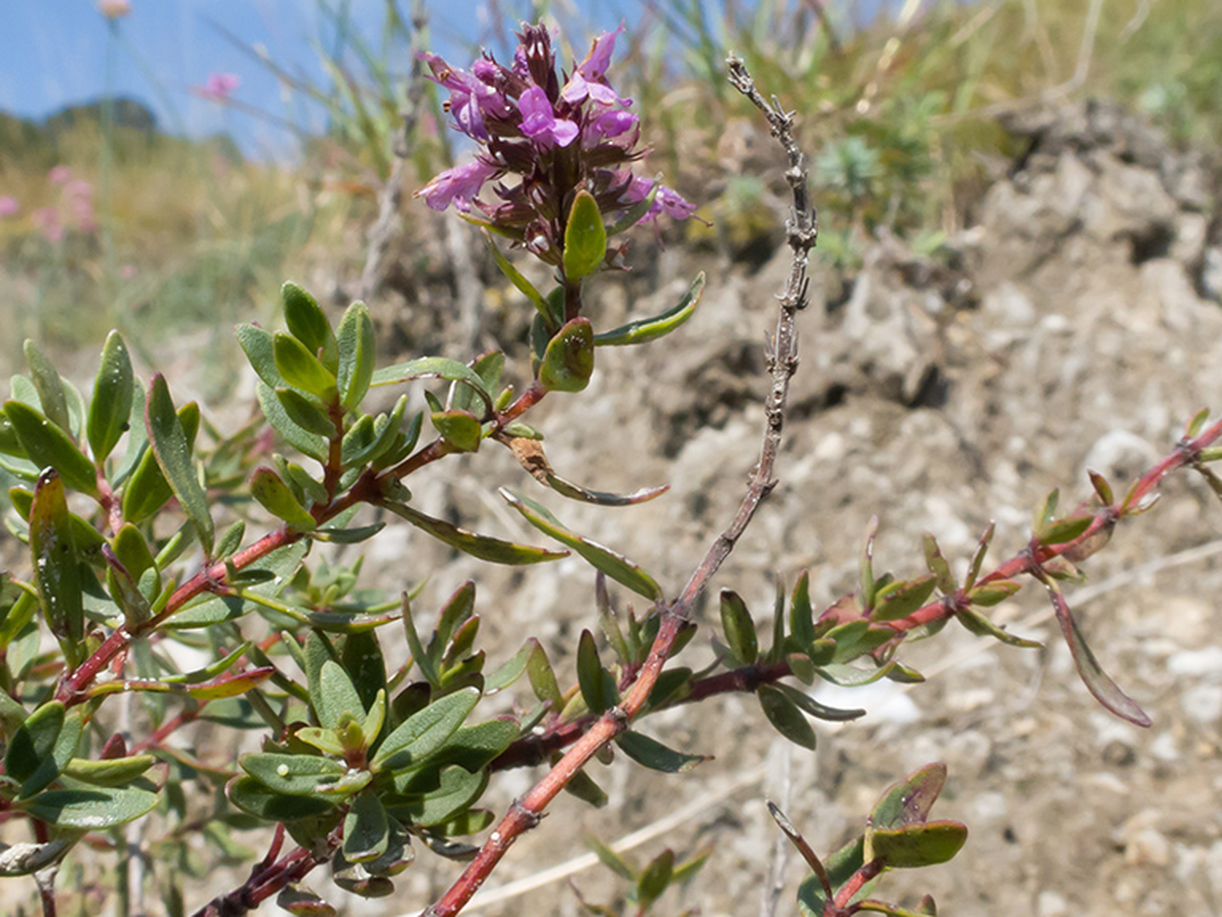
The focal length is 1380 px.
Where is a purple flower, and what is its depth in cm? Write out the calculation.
Position in the image: (546, 145)
Endpoints: (425, 56), (680, 218)
Apparent size = sqrt((680 - 425)**2 + (218 - 56)**2) = 302 px
True size ~ 1.9 cm
Distance = focal length * true size / apparent size = 1380 * 1.9 / 302 = 8.7 cm
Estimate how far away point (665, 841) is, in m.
0.179
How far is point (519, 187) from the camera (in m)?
0.091
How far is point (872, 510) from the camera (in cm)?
21.3
